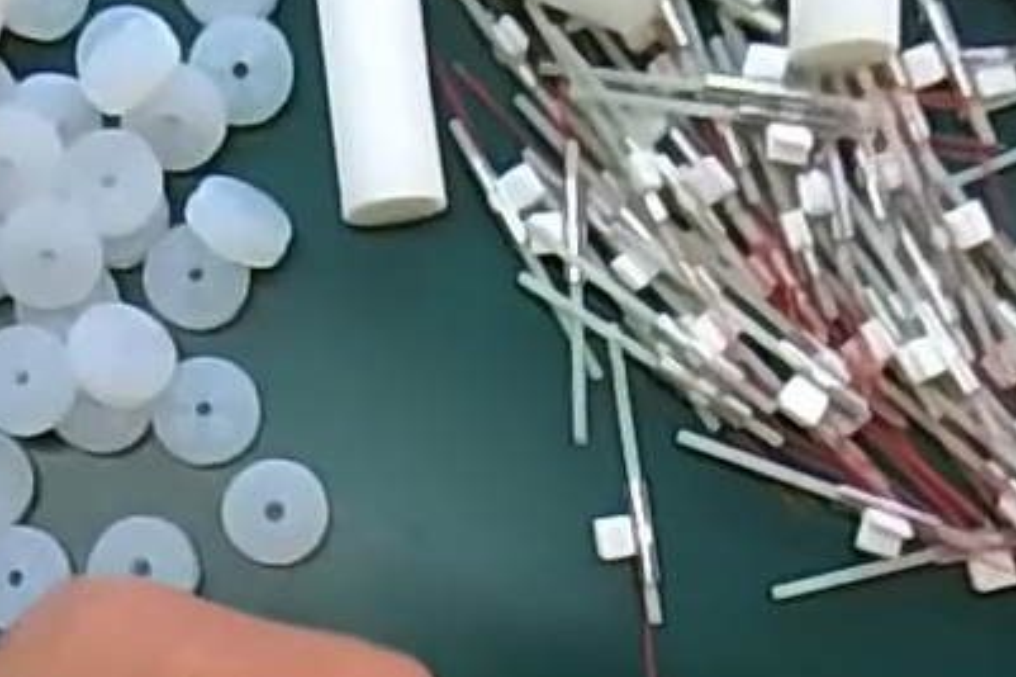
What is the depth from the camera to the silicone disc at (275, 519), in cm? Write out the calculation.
Edges: (220, 511), (330, 511)
Real size across the line of sight ≈ 2.2 cm
Size in pixels = 330 - 220 = 110 px
Focal length ≈ 1570 px
Depth = focal length * real size / size in pixels = 1570 * 2.2 / 110 = 31.4 cm
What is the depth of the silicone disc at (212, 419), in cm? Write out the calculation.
Edges: (151, 414), (262, 414)
Real size across the line of sight ≈ 2.2 cm
Size in pixels = 262 - 151 = 111 px
Depth = focal length * real size / size in pixels = 1570 * 2.2 / 111 = 31.1 cm
